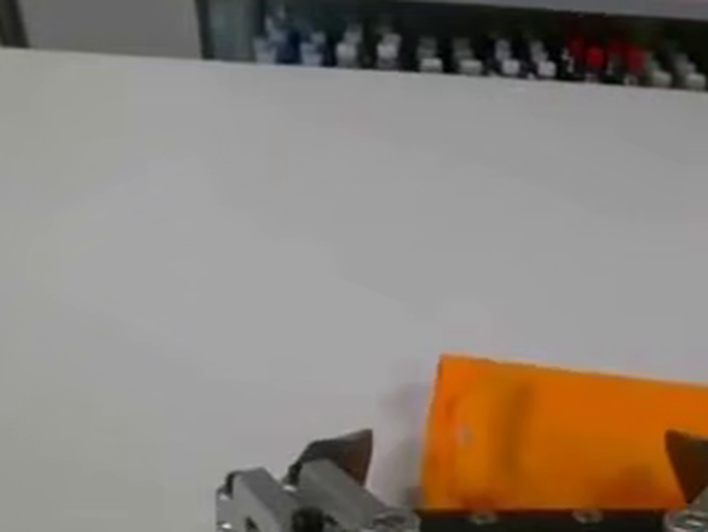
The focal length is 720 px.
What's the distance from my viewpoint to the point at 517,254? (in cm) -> The depth is 36.9cm.
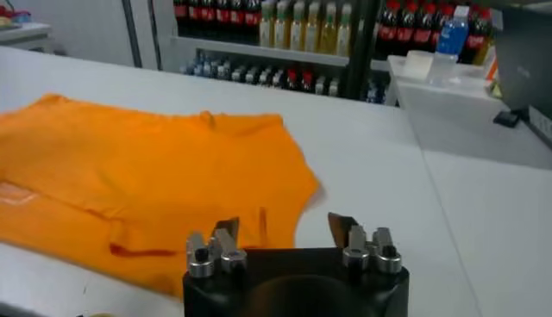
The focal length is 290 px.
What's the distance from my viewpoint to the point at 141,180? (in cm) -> The depth is 38.4cm.
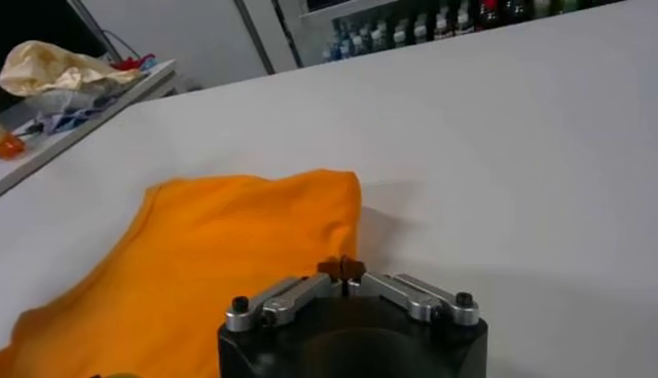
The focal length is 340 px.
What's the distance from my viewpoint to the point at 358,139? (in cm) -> The depth is 36.4cm.
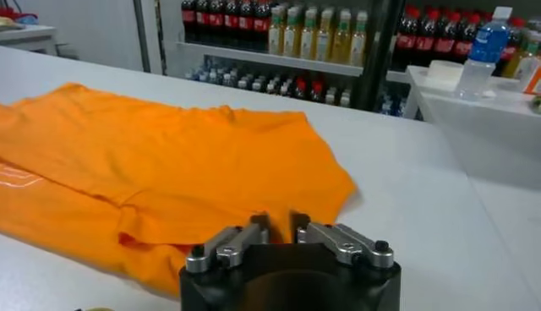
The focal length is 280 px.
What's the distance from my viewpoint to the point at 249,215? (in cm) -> The depth is 28.3cm.
